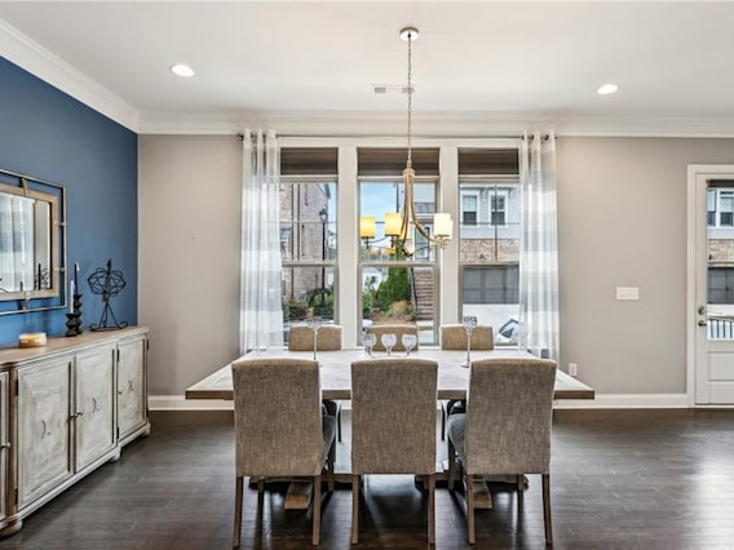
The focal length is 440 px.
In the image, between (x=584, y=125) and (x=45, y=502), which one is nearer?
(x=45, y=502)

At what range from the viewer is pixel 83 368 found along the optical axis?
2.74 metres

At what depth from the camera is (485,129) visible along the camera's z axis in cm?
427

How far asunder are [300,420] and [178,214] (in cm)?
289

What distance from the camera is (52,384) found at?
97.6 inches

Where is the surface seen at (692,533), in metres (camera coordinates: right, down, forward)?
(1.65, 1.32, 2.27)

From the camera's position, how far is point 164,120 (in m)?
4.18

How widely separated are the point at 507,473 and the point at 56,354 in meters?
2.53

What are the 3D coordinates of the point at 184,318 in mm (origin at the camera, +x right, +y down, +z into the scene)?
(-1745, 413, 4224)

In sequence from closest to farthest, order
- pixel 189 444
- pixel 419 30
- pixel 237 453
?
pixel 237 453 → pixel 419 30 → pixel 189 444

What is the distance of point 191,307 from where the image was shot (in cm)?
423

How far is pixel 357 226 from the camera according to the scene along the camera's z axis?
14.2 ft

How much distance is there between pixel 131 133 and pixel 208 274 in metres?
1.48

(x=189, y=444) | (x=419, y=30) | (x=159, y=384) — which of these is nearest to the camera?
(x=419, y=30)

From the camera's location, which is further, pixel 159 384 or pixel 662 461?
pixel 159 384

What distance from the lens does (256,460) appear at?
2.12m

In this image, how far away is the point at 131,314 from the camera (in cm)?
410

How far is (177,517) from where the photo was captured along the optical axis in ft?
7.91

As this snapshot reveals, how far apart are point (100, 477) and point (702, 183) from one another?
5.62m

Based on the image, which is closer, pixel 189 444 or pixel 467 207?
pixel 189 444

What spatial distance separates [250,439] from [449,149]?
10.6 feet

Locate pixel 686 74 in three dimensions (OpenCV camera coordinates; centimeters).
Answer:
(241, -152, 336)

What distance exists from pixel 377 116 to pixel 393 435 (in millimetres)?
3058
